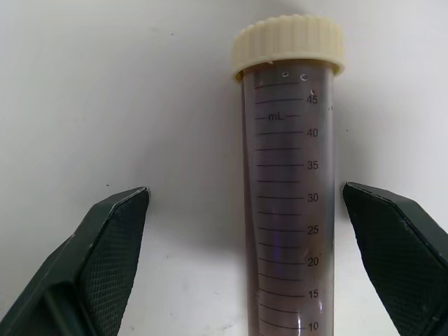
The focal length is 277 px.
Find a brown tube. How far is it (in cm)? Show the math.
Position in the image: (290, 211)
Endpoints: (244, 175), (333, 175)
Size in the image = 333 − 244 = 89 px
Physical size ≈ 2.7 cm
Depth = focal length × physical size ÷ size in the image = 277 × 2.7 ÷ 89 = 8.4 cm
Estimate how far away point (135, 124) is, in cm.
10.2
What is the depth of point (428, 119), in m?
0.101
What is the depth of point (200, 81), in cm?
10.1
